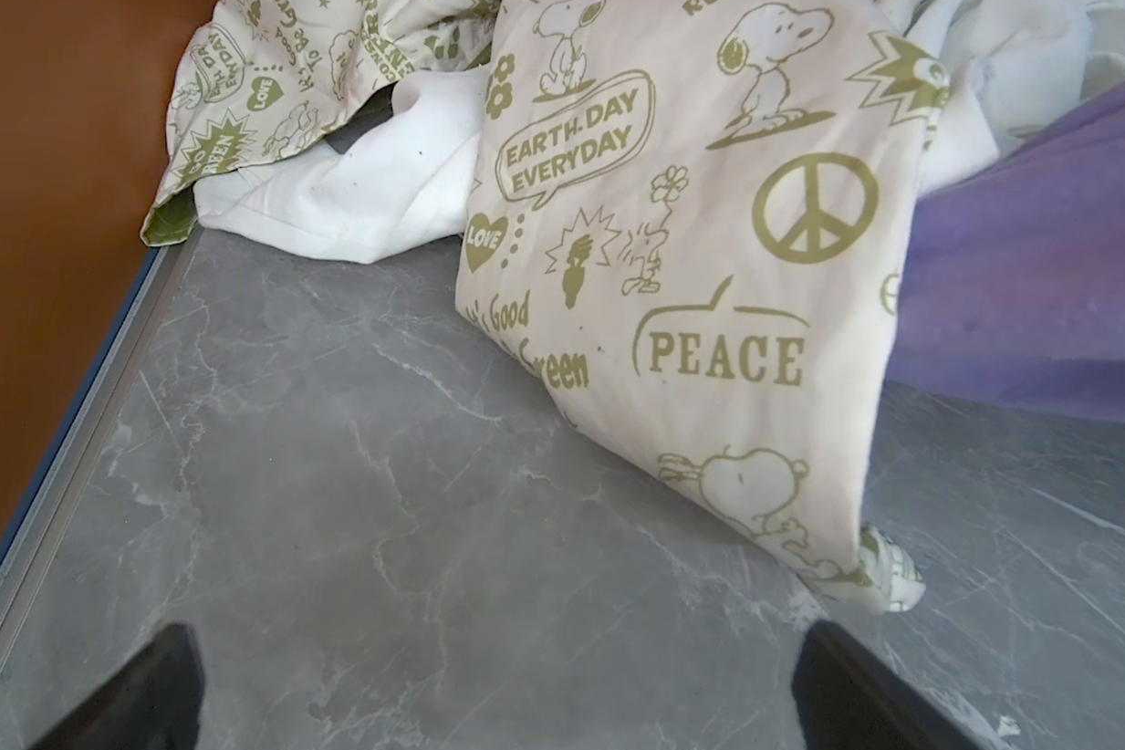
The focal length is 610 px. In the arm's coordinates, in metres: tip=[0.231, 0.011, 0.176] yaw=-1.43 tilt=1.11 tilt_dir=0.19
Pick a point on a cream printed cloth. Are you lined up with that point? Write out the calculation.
Cream printed cloth: at (722, 107)
Going straight down, the gripper lands at: (547, 744)
Offset right in the image ≈ 0.075 m
Offset up in the image ≈ 0.163 m
Image right, in the arm's axes = (cos(yaw), sin(yaw)) = (cos(-1.43), sin(-1.43)) = (0.140, -0.990)
Image up, in the arm's axes = (-sin(yaw), cos(yaw)) = (0.990, 0.140)
Move = offset right × image right + offset up × image up = 0.075 × (0.140, -0.990) + 0.163 × (0.990, 0.140) = (0.172, -0.051) m
Goal = tip + move = (0.231, 0.011) + (0.172, -0.051) = (0.403, -0.040) m
Length of the move = √(0.172² + (-0.051)²) = 0.179 m
Lined up (within 0.02 m)? 0.179 ≥ 0.02, so no
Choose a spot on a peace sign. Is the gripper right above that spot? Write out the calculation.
Peace sign: at (795, 244)
Going straight down, the gripper lands at: (547, 744)
Offset right in the image ≈ 0.082 m
Offset up in the image ≈ 0.101 m
Image right, in the arm's axes = (cos(yaw), sin(yaw)) = (cos(-1.43), sin(-1.43)) = (0.140, -0.990)
Image up, in the arm's axes = (-sin(yaw), cos(yaw)) = (0.990, 0.140)
Move = offset right × image right + offset up × image up = 0.082 × (0.140, -0.990) + 0.101 × (0.990, 0.140) = (0.111, -0.067) m
Goal = tip + move = (0.231, 0.011) + (0.111, -0.067) = (0.342, -0.056) m
Length of the move = √(0.111² + (-0.067)²) = 0.130 m
Lined up (within 0.02 m)? 0.130 ≥ 0.02, so no
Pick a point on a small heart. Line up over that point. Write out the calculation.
Small heart: at (484, 233)
Going straight down, the gripper lands at: (547, 744)
Offset right in the image ≈ -0.016 m
Offset up in the image ≈ 0.179 m
Image right, in the arm's axes = (cos(yaw), sin(yaw)) = (cos(-1.43), sin(-1.43)) = (0.140, -0.990)
Image up, in the arm's axes = (-sin(yaw), cos(yaw)) = (0.990, 0.140)
Move = offset right × image right + offset up × image up = -0.016 × (0.140, -0.990) + 0.179 × (0.990, 0.140) = (0.175, 0.041) m
Goal = tip + move = (0.231, 0.011) + (0.175, 0.041) = (0.406, 0.052) m
Length of the move = √(0.175² + 0.041²) = 0.180 m
Lined up to begin with (within 0.02 m)? 0.180 ≥ 0.02, so no
